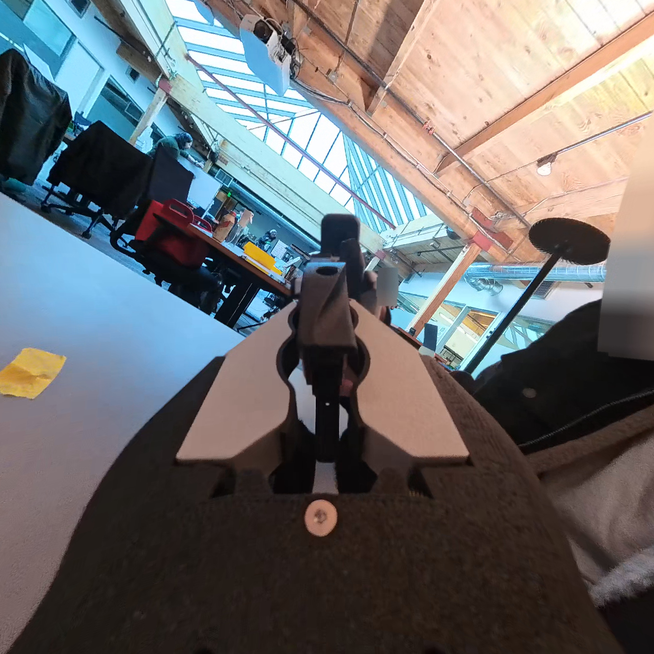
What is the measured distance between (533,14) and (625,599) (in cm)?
342.4

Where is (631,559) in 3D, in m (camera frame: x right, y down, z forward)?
(0.223, 0.170, 0.201)

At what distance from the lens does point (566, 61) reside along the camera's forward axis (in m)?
2.178

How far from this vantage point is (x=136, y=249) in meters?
1.579

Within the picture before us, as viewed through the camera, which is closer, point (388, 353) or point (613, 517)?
point (388, 353)

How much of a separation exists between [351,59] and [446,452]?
4.826 m

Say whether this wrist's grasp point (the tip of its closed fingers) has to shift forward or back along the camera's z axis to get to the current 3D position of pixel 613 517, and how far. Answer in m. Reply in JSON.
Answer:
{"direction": "forward", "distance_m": 0.074}

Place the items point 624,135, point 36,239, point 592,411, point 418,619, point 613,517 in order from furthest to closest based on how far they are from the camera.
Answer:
point 624,135 → point 36,239 → point 592,411 → point 613,517 → point 418,619

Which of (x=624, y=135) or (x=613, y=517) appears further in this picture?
(x=624, y=135)

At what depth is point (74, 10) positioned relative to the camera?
4.694 meters

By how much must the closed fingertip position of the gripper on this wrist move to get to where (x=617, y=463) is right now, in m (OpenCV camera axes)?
(0.268, 0.140, 0.101)

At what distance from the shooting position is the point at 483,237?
168.74 inches

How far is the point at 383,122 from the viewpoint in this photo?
3794 mm

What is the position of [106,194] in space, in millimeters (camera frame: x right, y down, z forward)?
(-2009, -1208, 2499)

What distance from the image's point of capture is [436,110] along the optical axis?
10.967 ft

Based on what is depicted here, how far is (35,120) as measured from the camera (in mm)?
1785

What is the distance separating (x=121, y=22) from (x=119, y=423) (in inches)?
322.24

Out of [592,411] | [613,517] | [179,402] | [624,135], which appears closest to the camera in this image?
[179,402]

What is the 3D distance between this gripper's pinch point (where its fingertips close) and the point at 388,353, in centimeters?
6.5

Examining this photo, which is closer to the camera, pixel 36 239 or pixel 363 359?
pixel 363 359

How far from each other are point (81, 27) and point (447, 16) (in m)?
6.415

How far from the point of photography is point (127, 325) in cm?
32.4

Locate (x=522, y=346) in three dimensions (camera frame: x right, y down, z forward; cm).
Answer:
(324.7, 31.9, 455.2)

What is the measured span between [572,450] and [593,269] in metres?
3.733

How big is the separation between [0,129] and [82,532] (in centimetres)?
276.4

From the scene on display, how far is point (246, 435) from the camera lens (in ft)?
0.224

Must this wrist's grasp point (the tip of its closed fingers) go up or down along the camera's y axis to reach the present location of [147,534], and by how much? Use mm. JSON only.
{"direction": "down", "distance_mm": 53}
